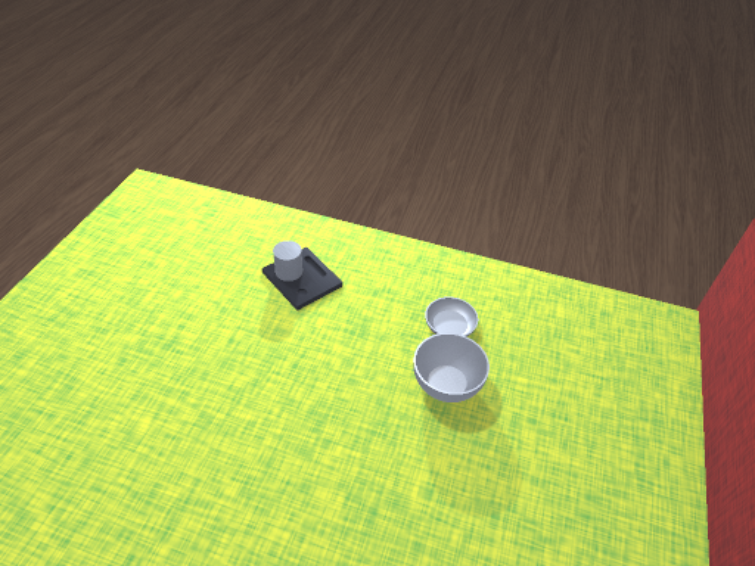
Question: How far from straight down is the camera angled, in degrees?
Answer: 44 degrees.

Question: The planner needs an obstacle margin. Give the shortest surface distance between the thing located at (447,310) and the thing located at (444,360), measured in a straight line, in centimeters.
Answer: 2.2 centimetres.

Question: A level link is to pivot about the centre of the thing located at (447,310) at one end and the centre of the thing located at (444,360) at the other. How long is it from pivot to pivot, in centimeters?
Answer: 11.0 centimetres.

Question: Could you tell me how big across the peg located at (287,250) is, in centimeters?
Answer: 4.4 centimetres.

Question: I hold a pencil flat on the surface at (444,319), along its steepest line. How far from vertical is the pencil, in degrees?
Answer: 89 degrees.

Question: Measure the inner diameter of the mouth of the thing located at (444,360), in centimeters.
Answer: 9.8 centimetres.

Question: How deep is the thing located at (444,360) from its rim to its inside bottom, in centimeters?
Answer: 4.5 centimetres.

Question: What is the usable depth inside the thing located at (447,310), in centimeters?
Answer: 1.6 centimetres.

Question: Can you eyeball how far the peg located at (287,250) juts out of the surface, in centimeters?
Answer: 4.7 centimetres.

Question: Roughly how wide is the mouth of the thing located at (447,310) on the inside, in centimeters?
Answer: 7.7 centimetres.

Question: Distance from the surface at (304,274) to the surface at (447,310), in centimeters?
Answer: 23.8 centimetres.

